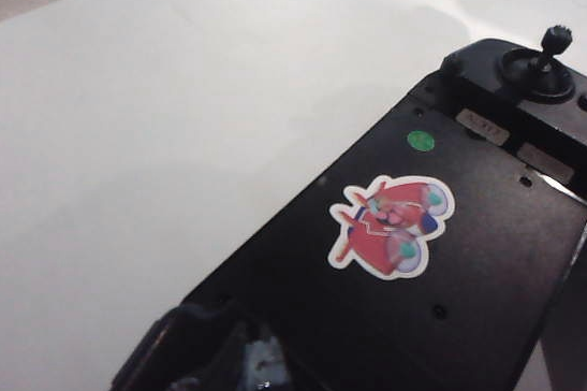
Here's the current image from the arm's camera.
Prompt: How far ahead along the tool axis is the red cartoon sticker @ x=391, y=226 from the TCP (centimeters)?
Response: Around 6.2 centimeters forward.

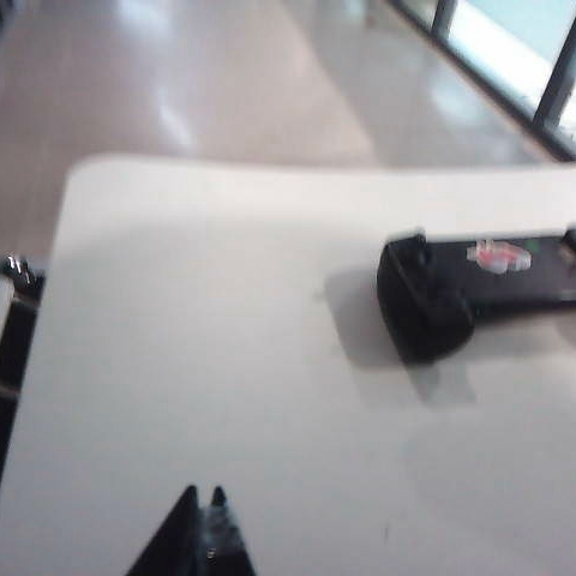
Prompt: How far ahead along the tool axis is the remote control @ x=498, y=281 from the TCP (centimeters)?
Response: Around 31.3 centimeters forward.

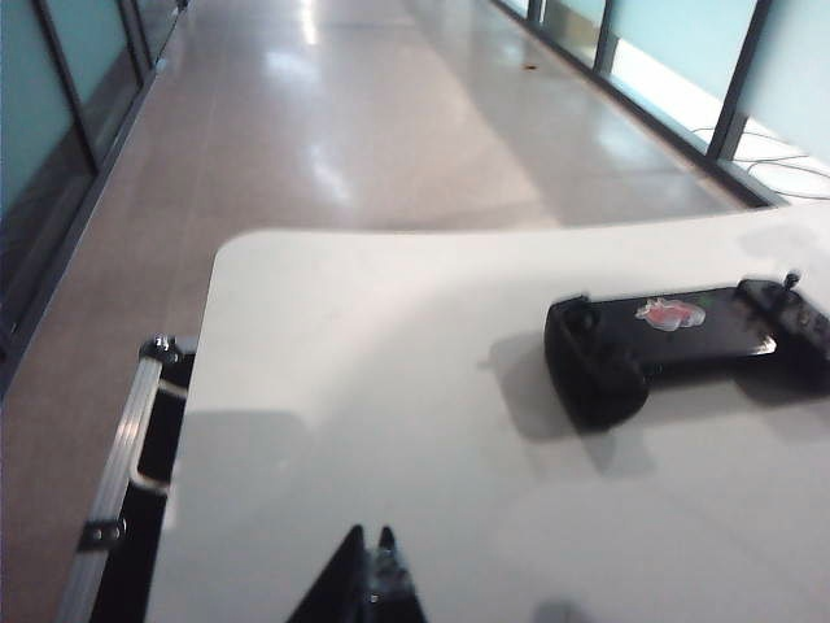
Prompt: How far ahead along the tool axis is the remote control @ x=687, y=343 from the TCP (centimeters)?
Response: Around 30.8 centimeters forward.

